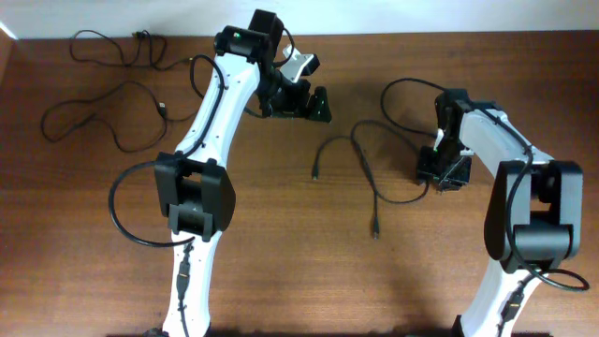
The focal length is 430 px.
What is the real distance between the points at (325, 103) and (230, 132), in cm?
25.6
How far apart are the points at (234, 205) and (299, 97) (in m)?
0.240
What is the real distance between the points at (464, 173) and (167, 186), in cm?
57.9
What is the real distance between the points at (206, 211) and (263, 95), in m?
0.263
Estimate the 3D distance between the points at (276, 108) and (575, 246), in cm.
51.0
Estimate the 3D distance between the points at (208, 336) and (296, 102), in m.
0.431
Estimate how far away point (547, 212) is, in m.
0.531
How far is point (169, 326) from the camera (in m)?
0.673
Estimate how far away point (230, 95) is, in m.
0.602
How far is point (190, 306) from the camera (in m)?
0.656
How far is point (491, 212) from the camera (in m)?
0.548
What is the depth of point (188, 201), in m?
0.597
